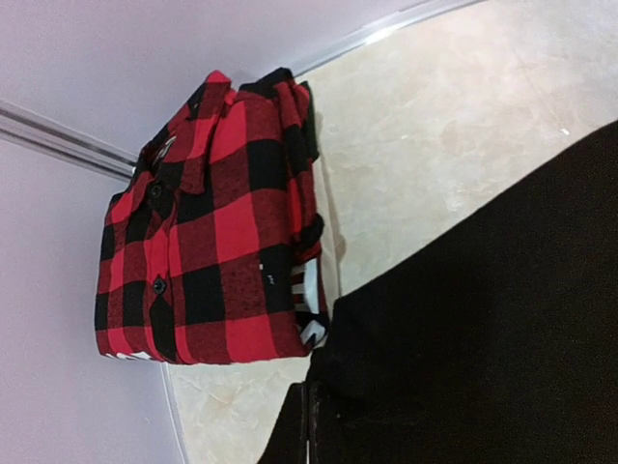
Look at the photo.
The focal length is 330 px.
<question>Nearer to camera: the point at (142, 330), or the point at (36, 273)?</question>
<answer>the point at (142, 330)</answer>
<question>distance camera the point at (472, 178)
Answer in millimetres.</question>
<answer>220 millimetres</answer>
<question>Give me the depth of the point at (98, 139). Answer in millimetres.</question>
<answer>367 millimetres</answer>
